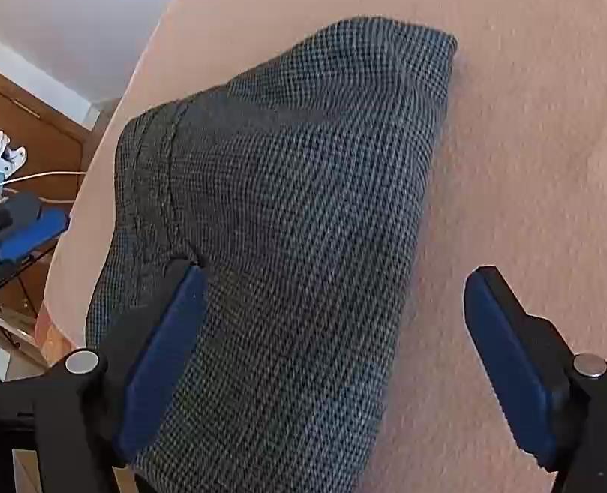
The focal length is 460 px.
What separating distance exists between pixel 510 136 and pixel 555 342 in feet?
0.450

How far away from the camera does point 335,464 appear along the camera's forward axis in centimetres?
15.8

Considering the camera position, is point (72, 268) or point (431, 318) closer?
point (431, 318)

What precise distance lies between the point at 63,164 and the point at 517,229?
70.88 inches

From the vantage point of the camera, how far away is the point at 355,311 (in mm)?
170

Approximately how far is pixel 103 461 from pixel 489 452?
0.469ft

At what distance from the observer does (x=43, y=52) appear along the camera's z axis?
134.7cm

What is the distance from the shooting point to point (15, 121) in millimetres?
1471

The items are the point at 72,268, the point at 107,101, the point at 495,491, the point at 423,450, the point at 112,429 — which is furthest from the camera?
the point at 107,101

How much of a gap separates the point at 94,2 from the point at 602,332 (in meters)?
1.187

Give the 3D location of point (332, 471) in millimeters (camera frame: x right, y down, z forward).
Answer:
(9, 84, 157)

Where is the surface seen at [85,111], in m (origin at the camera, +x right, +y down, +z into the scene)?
(-0.903, -0.512, 1.696)

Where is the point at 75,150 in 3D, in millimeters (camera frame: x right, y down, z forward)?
(-917, -345, 1672)

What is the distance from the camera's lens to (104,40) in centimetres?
112.5

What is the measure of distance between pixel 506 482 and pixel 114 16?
118.8 cm

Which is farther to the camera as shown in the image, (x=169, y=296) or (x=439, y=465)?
(x=439, y=465)

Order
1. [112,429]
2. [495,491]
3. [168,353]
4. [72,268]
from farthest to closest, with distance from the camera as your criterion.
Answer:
[72,268] → [495,491] → [168,353] → [112,429]

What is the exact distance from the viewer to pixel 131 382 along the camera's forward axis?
78 mm

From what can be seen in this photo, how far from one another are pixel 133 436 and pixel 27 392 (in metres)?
0.023

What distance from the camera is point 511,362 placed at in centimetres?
8.5

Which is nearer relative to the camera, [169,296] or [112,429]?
[112,429]

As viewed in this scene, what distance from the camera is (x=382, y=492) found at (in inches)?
6.95

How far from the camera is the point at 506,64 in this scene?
204mm
